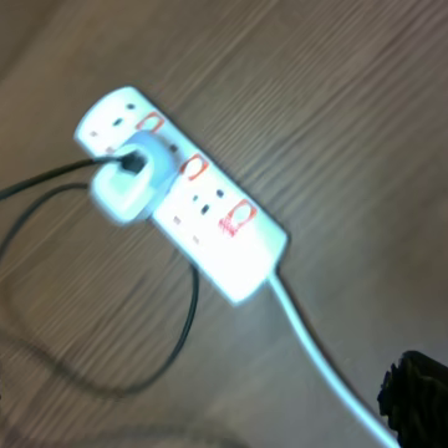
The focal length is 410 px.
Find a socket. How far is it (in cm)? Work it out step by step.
Pixel: (210, 218)
Edges: (153, 219), (211, 161)
Size in pixels = √((211 − 153)² + (219 − 161)²) = 82 px
Actual size ≈ 6.6 cm
Distance = focal length × actual size / size in pixels = 410 × 6.6 / 82 = 33.0 cm
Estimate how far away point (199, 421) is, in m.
0.344
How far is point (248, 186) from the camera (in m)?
0.334
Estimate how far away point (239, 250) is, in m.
0.309
